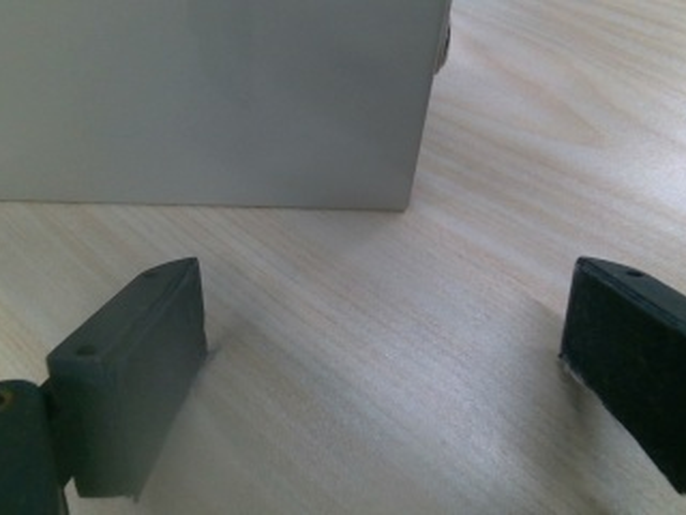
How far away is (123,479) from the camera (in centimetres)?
6.4

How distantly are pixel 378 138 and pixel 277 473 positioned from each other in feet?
0.246

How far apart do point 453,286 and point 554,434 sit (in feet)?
0.128

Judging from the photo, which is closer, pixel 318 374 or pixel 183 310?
pixel 183 310

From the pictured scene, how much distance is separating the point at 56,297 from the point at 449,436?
0.327ft

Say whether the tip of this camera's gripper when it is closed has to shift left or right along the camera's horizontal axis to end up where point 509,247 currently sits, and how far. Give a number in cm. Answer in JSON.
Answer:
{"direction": "right", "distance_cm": 3.4}

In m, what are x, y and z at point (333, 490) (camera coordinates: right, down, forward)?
(-0.002, 0.047, 0.094)

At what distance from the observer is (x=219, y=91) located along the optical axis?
10.3 centimetres

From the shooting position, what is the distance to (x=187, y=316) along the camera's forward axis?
0.271ft

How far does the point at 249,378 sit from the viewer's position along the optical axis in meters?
0.105

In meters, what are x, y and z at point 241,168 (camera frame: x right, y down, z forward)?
(-0.026, -0.023, 0.118)

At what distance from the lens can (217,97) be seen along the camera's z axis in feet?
0.342

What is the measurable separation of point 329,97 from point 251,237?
0.042m

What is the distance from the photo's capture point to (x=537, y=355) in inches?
4.22

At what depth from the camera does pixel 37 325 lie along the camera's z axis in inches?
4.41

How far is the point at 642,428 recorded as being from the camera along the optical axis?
0.238 feet

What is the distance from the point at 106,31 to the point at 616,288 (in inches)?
3.89

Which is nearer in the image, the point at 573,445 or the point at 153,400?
the point at 153,400

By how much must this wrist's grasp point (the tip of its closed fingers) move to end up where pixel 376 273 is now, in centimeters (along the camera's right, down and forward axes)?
(0.0, -0.2, 0.5)

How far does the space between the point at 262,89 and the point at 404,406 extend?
0.250 feet

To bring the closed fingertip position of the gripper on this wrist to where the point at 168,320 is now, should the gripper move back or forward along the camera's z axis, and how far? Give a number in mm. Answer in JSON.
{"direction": "back", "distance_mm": 38}

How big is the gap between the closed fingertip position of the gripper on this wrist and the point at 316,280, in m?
0.016

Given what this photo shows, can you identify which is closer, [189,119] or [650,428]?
[650,428]

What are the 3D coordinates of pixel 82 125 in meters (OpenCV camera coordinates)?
(-0.062, -0.032, 0.111)

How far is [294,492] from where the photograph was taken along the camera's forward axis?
94 mm
